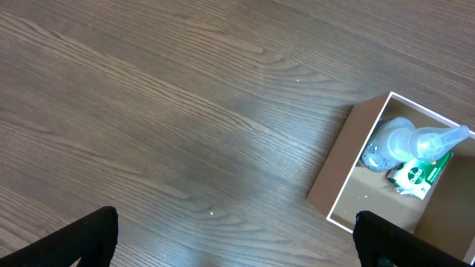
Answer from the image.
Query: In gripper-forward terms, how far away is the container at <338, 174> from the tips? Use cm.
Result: About 20.5 centimetres.
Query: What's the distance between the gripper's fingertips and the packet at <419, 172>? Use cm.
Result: About 40.2 centimetres.
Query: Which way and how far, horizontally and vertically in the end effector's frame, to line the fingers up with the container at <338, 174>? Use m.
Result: Right: 0.139 metres; down: 0.125 metres.
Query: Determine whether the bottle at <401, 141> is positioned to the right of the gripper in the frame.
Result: Yes.
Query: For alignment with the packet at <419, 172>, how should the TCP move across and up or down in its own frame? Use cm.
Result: Right: 28.6 centimetres; down: 14.7 centimetres.
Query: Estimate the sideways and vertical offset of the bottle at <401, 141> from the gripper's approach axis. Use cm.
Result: Right: 18.6 centimetres; down: 5.5 centimetres.
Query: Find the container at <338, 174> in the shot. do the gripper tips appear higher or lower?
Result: Lower.
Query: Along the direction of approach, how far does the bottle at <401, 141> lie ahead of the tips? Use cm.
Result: About 17.2 centimetres.
